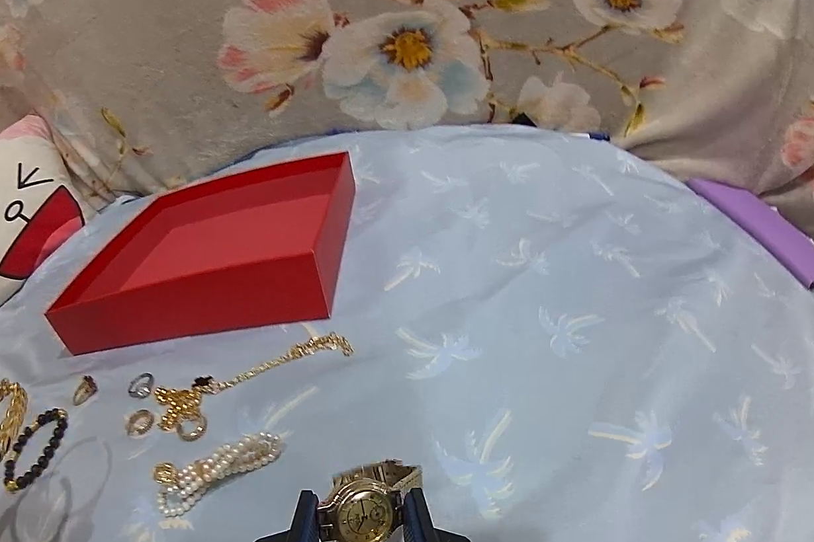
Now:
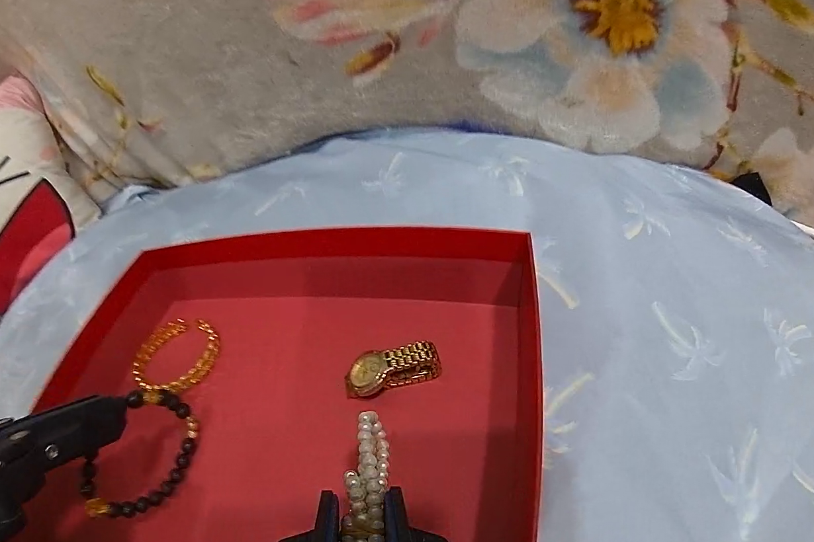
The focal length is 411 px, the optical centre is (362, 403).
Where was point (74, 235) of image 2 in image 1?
[84, 224]
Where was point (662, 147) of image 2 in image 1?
[454, 116]
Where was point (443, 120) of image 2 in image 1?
[322, 131]
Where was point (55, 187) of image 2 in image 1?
[70, 192]
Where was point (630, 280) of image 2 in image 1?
[410, 167]
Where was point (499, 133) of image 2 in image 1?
[354, 132]
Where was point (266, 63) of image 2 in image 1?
[219, 107]
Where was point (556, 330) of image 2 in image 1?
[369, 190]
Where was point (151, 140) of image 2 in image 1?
[140, 162]
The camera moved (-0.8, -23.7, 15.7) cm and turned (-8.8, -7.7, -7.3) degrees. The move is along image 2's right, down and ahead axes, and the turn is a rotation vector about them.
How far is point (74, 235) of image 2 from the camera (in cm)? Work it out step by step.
In image 1: (84, 224)
Lens distortion: too large to triangulate
Depth by eye: about 37.0 cm
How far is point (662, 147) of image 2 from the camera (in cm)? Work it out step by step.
In image 1: (454, 116)
Lens distortion: too large to triangulate
Depth by eye: about 22.2 cm
